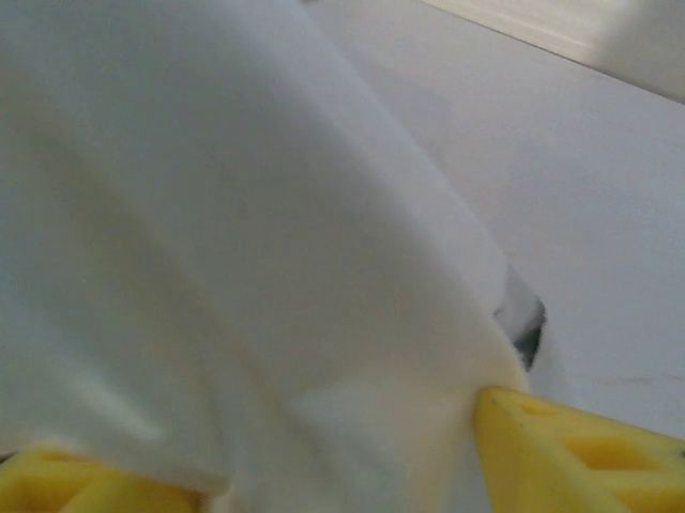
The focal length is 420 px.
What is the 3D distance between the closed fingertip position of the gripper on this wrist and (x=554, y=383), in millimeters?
241

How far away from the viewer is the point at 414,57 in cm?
51.3

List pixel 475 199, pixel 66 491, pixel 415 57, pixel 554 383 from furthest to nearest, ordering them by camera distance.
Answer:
pixel 415 57, pixel 475 199, pixel 554 383, pixel 66 491

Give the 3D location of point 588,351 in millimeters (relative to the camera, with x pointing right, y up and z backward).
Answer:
(173, -66, -291)

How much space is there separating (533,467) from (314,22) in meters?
0.628

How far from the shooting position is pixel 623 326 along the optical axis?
0.299 metres

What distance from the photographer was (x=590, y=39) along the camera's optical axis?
1.506ft

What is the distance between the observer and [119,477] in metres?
0.058

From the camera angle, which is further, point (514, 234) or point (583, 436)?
point (514, 234)

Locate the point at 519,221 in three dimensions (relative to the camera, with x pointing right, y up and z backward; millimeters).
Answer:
(154, 30, -359)

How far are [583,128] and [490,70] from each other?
13.1cm

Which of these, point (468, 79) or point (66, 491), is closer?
point (66, 491)

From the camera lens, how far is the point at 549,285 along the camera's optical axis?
0.322 meters

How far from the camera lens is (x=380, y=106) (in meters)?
0.462

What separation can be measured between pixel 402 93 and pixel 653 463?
1.524 feet

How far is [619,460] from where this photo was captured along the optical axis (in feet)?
0.222

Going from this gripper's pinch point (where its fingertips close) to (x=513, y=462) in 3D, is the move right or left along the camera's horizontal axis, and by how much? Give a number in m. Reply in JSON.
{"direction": "right", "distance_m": 0.029}

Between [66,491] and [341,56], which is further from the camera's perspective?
[341,56]

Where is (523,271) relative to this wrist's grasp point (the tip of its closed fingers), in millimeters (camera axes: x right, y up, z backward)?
(143, 21, -237)

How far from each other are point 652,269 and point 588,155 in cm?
13.0

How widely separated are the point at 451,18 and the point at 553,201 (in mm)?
332

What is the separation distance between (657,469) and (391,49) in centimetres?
55.0

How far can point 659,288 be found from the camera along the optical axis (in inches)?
12.36

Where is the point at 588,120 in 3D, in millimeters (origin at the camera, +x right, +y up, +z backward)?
(253, 139, -425)

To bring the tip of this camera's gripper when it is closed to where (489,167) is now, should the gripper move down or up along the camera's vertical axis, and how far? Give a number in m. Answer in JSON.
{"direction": "up", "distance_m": 0.119}

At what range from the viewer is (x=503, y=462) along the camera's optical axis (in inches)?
3.06

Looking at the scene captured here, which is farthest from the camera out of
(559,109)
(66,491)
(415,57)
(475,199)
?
(415,57)
